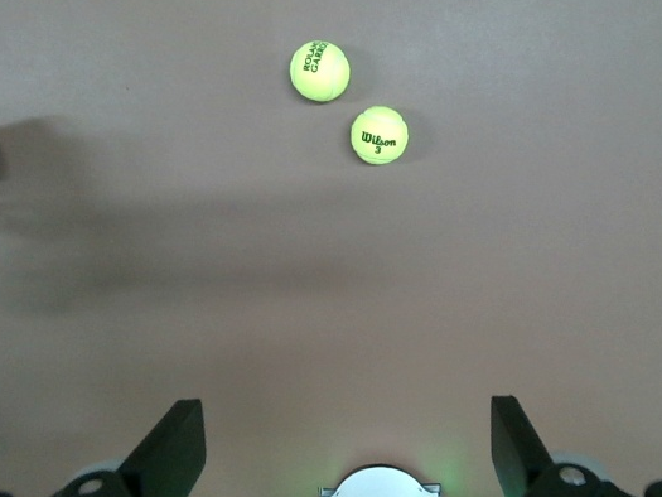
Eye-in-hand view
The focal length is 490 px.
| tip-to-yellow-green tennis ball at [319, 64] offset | 5.2 cm left, 19.4 cm up, 39.5 cm forward |
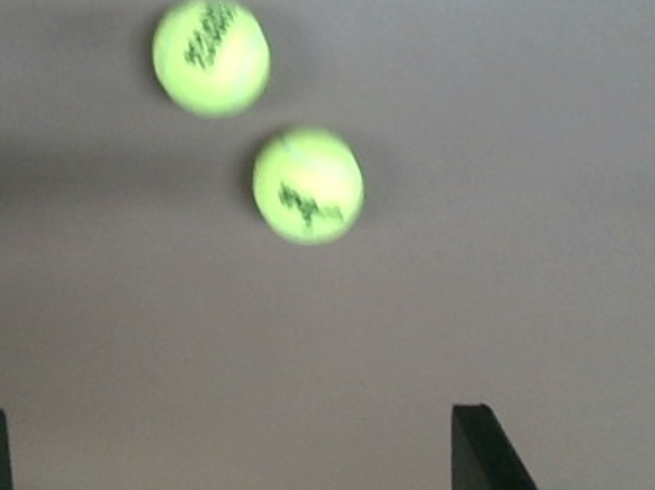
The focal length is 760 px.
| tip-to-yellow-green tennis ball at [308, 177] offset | 3.0 cm right, 0.9 cm up, 28.4 cm forward |
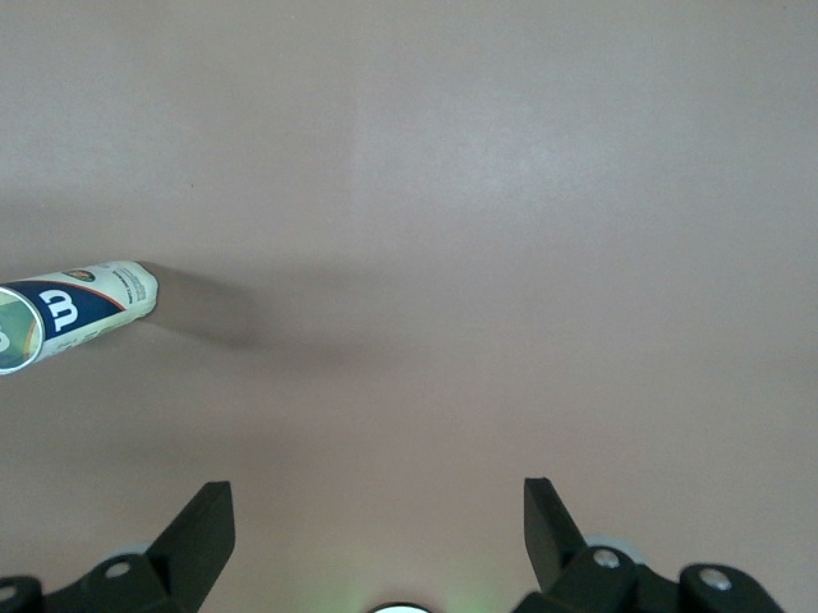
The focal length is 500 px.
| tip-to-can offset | 29.9 cm left, 2.5 cm up, 27.3 cm forward |
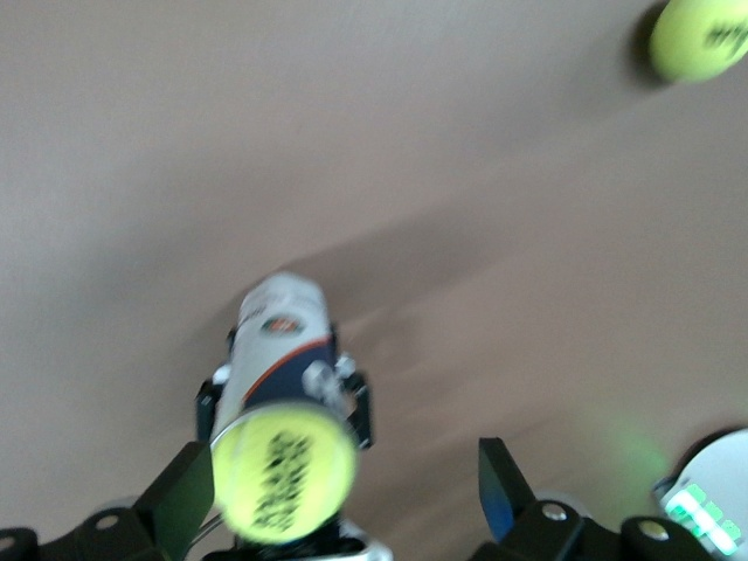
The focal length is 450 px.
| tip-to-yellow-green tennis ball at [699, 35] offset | 24.4 cm right, 21.7 cm up, 18.2 cm forward |
